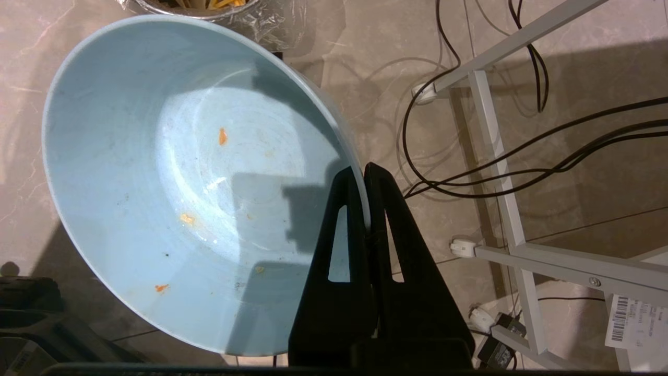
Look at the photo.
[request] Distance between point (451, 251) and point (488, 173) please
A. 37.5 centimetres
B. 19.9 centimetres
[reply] B. 19.9 centimetres
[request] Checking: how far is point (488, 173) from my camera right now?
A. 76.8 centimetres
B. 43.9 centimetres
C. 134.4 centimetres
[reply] A. 76.8 centimetres
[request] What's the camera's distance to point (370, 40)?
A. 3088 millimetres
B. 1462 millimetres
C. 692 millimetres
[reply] C. 692 millimetres
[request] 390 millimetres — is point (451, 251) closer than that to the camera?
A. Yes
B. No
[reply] B. No
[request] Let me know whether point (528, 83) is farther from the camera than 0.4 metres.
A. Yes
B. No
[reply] A. Yes
